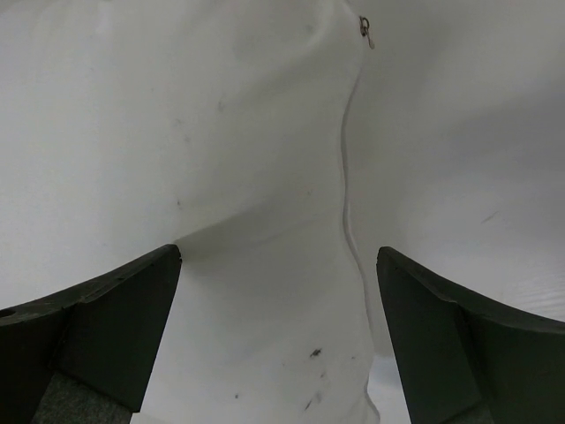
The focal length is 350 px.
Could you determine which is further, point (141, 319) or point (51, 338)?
point (141, 319)

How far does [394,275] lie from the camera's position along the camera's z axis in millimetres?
125

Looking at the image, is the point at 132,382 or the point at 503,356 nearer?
the point at 503,356

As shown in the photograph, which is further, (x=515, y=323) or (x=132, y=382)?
(x=132, y=382)

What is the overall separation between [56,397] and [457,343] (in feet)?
0.292

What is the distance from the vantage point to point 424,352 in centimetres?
9.8

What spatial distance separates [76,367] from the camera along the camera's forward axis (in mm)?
79

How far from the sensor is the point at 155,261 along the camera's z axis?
0.125 meters

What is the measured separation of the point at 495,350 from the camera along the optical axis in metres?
0.064

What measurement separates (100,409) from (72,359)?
2.2 centimetres

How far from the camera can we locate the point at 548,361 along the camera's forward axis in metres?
0.051

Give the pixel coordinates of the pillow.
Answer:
(248, 159)

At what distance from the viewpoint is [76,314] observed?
0.261ft

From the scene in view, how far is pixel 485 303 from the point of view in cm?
8.6

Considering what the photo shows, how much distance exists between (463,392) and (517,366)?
2.3 cm

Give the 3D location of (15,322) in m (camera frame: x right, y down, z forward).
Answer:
(-0.053, 0.022, 0.066)

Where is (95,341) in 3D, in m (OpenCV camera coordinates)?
(-0.049, 0.034, 0.087)

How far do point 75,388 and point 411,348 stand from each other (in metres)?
0.092
